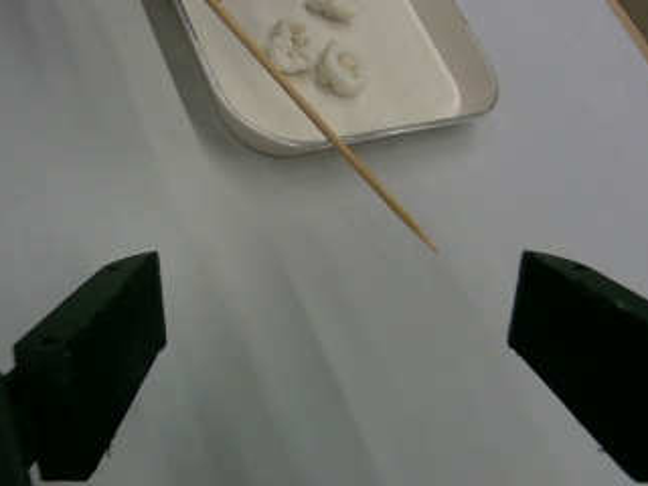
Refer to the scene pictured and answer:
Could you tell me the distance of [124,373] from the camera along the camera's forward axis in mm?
72

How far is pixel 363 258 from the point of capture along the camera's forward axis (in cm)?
17.0

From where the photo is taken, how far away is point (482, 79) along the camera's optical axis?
0.736ft

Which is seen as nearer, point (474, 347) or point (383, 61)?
point (474, 347)

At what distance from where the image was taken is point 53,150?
13.0cm

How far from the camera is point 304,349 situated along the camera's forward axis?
5.69 inches

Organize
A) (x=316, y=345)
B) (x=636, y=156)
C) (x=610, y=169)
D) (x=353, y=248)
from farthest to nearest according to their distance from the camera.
(x=636, y=156) → (x=610, y=169) → (x=353, y=248) → (x=316, y=345)

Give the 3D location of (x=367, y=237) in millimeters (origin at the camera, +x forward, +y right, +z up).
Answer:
(174, 17, 2)

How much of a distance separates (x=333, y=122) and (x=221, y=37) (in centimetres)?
5.7

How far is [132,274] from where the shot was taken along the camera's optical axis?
0.074 meters

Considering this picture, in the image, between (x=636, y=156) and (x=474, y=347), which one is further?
(x=636, y=156)

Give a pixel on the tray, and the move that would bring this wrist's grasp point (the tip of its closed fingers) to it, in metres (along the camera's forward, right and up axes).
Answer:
(274, 136), offset (0.035, -0.019, 0.042)

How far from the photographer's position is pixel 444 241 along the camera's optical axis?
192 millimetres

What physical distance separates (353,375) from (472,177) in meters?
0.120

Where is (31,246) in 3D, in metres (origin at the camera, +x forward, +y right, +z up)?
(0.118, -0.082, -0.001)

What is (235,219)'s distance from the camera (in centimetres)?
15.1

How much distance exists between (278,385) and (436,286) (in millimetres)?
79

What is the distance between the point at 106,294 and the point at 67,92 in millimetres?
105
